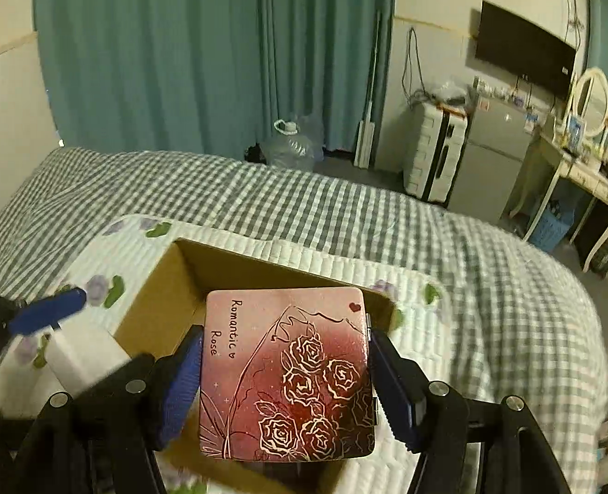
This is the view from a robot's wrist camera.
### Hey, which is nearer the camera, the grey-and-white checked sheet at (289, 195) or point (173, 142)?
the grey-and-white checked sheet at (289, 195)

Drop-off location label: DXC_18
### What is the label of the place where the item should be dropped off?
The item should be dropped off at DXC_18.

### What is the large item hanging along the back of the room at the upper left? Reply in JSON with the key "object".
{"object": "curtain"}

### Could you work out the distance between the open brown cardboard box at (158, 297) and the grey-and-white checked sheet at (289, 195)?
28.9 centimetres

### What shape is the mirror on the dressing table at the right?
Oval

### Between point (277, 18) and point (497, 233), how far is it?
205.8 centimetres

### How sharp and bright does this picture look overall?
The image is a bit soft and grainy, with fairly dim indoor lighting.

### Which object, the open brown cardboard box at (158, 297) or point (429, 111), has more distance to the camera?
point (429, 111)

